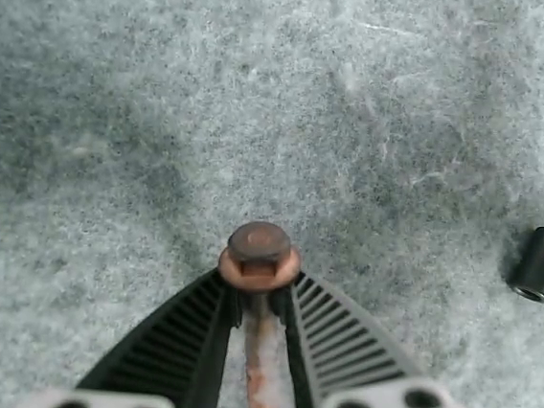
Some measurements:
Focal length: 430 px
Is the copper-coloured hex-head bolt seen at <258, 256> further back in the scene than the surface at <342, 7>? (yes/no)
No.
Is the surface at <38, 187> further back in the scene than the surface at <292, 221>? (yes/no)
No.
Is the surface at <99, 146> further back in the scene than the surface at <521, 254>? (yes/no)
No.
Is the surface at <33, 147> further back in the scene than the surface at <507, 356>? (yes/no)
No.
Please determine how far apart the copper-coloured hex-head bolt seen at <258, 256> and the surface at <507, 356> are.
My estimate is 6.5 inches.
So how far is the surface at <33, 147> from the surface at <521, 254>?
About 8.8 inches apart.
